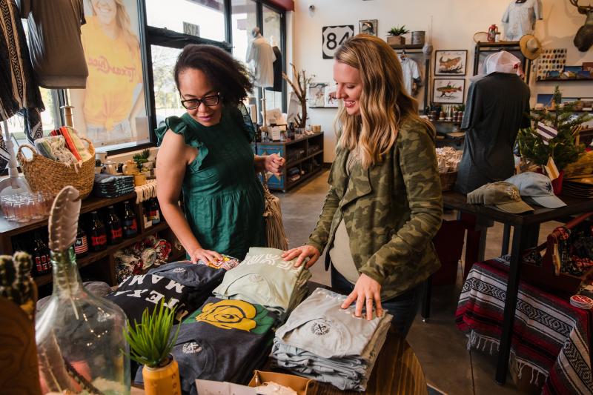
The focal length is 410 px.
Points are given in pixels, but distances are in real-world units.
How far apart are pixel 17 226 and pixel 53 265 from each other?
1866mm

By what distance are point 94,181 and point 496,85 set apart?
302 centimetres

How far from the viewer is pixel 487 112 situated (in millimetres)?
3123

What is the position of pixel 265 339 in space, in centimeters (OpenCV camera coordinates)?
(-8, 35, 101)

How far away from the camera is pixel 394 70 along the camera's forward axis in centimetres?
127

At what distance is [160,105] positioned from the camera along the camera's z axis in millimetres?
4750

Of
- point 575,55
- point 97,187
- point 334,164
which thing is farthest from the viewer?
point 575,55

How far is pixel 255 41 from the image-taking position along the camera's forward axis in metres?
6.45

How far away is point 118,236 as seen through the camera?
288 centimetres

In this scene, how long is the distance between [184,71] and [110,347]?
109 cm

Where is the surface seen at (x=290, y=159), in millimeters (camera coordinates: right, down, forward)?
(-109, -656, 7062)

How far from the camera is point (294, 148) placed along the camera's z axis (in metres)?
7.52

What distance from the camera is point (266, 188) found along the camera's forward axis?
86.2 inches

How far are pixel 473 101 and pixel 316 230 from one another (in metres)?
2.24

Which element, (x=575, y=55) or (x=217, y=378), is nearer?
(x=217, y=378)

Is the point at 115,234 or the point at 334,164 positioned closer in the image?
the point at 334,164

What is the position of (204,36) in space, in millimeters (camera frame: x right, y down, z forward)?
(-1307, -2278, 5766)

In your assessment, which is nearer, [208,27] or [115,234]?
[115,234]

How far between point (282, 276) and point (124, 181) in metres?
2.08

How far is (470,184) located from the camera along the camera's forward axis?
105 inches

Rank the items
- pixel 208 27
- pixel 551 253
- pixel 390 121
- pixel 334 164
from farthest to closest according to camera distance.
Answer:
pixel 208 27 > pixel 551 253 > pixel 334 164 > pixel 390 121

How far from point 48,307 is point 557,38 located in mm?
9073

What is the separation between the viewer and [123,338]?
2.41ft
